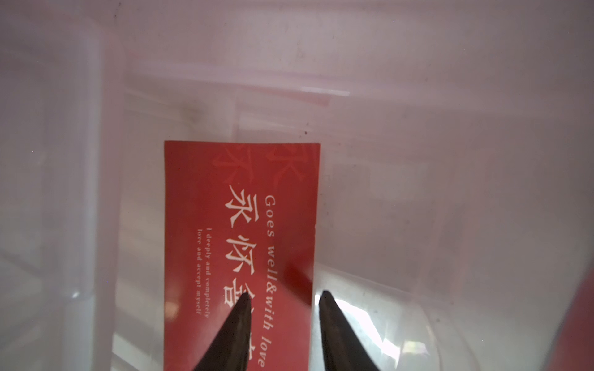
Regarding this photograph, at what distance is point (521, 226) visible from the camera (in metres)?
0.086

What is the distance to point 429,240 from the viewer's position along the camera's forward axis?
0.098m

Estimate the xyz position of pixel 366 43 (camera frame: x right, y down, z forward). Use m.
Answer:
(0.038, -0.063, 0.099)

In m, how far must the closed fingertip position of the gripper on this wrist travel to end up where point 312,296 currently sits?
0.018

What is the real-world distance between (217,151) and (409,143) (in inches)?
3.76

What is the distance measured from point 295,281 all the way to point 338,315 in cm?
3.4

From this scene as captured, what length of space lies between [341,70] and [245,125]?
5.9cm

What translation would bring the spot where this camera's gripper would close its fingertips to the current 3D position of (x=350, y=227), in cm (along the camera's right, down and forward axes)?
(3.3, -3.0, 1.4)

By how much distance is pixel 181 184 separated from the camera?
4.63 inches

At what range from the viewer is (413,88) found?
9.4 cm

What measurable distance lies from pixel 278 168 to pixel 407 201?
6.4cm

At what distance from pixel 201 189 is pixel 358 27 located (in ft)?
0.360

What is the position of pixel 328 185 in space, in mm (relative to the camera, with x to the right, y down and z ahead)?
(22, 0, 111)

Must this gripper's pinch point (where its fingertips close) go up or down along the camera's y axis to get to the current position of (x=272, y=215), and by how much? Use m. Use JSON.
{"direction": "up", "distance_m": 0.036}

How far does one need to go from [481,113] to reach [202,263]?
148mm

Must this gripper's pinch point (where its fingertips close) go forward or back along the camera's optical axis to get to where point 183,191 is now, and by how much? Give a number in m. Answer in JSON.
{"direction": "forward", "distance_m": 0.022}

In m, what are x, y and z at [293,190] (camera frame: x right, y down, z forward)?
(0.003, 0.003, 0.106)

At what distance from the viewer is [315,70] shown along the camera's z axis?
0.351 feet

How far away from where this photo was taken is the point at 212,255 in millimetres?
114

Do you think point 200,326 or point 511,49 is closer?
point 511,49

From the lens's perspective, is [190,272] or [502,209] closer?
[502,209]

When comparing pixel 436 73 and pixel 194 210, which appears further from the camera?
pixel 194 210

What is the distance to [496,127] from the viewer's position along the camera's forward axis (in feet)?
0.283

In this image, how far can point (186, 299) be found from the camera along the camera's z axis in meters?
0.118

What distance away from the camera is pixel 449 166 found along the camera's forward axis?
0.304ft
